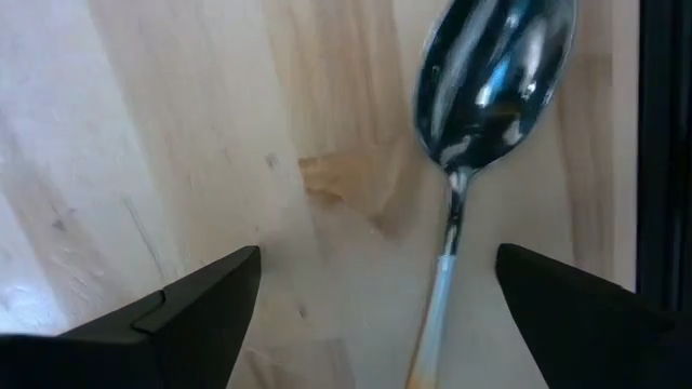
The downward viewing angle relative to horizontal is 75 degrees.
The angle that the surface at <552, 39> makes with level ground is 12 degrees.
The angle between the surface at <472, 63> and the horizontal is 11 degrees.
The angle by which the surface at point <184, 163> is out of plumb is 90 degrees.
